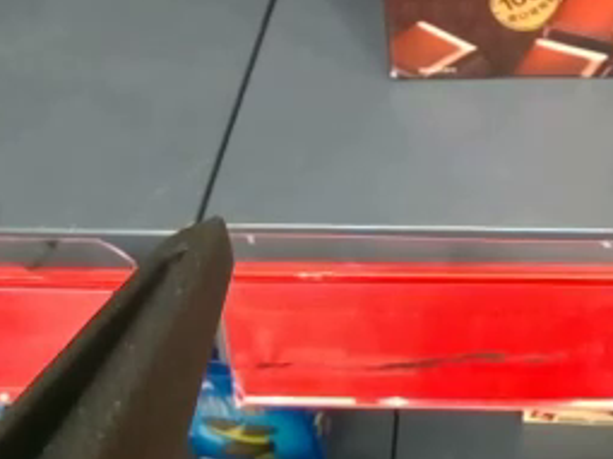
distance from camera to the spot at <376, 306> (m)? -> 0.192 m
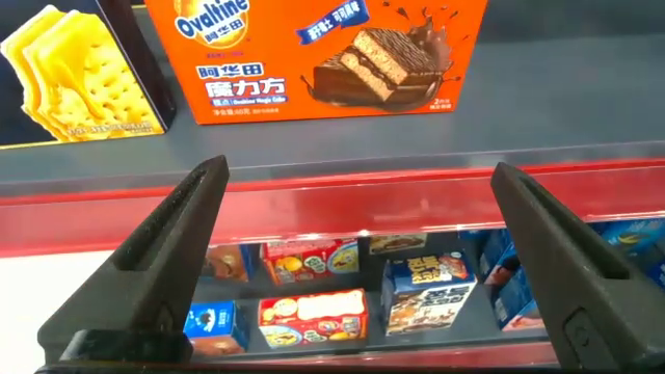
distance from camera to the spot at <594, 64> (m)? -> 0.268 m
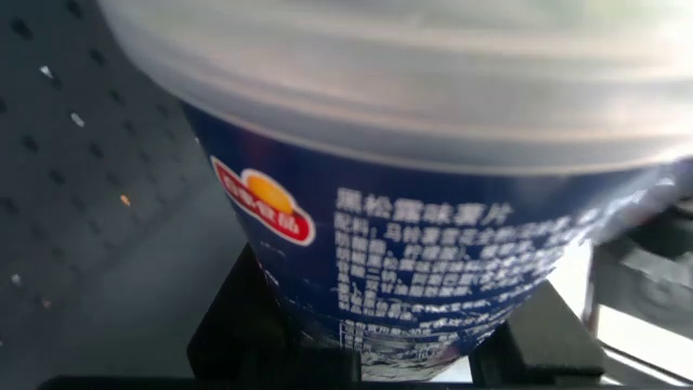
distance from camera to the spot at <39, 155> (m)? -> 0.186 m
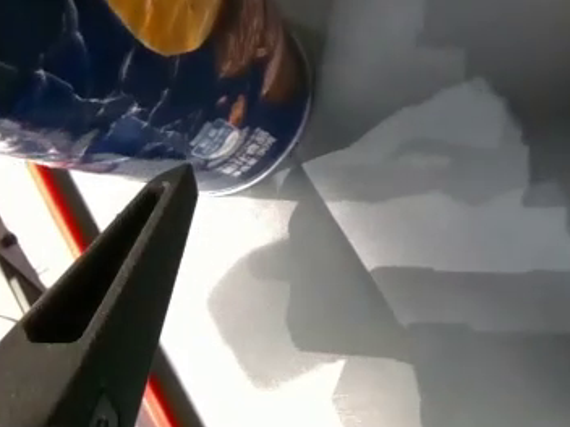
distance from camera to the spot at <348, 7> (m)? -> 0.179 m
